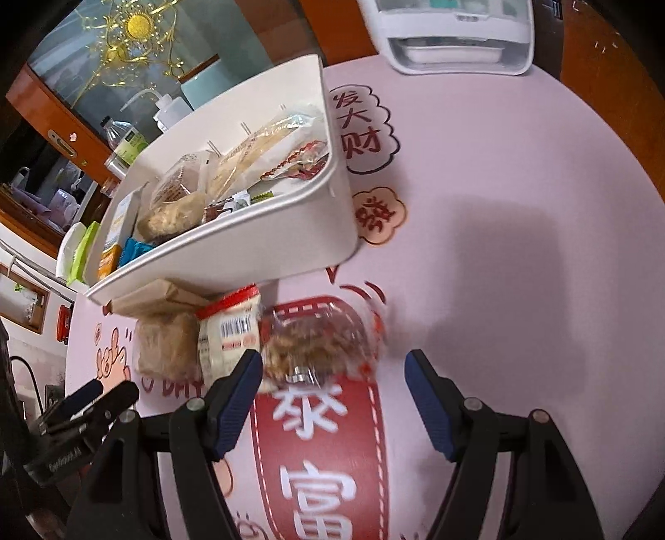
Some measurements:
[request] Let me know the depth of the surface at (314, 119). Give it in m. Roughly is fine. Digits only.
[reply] 0.17
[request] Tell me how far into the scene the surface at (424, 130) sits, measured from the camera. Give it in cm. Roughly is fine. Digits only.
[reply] 22
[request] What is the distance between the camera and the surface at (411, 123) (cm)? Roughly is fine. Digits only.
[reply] 23
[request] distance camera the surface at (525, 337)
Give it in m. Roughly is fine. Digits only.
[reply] 0.13
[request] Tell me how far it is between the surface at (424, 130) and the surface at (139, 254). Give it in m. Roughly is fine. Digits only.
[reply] 0.31
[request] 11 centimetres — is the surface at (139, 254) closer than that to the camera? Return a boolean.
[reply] false
